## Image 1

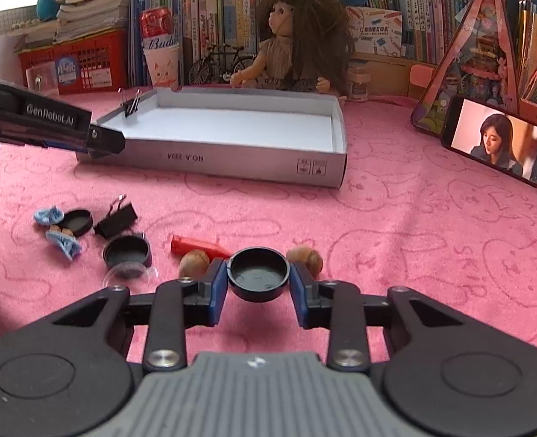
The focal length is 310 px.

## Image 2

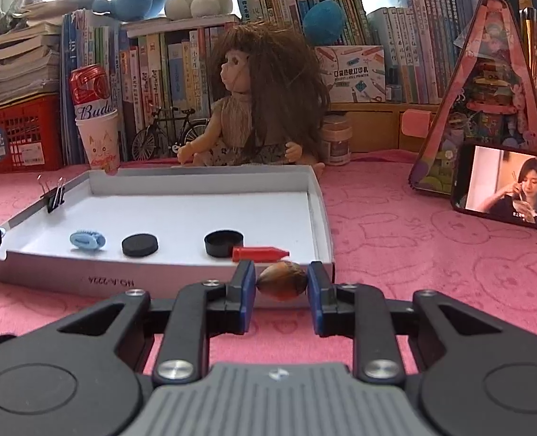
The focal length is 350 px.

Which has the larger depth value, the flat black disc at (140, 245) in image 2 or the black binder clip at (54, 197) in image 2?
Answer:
black binder clip
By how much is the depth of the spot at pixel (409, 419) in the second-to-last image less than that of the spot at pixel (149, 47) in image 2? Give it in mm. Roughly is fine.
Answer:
521
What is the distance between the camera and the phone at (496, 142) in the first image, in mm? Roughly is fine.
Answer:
342
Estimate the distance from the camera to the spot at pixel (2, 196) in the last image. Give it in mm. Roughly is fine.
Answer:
461
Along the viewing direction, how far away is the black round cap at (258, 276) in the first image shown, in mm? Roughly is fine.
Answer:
156
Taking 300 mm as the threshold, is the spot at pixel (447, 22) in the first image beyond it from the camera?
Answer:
Yes.
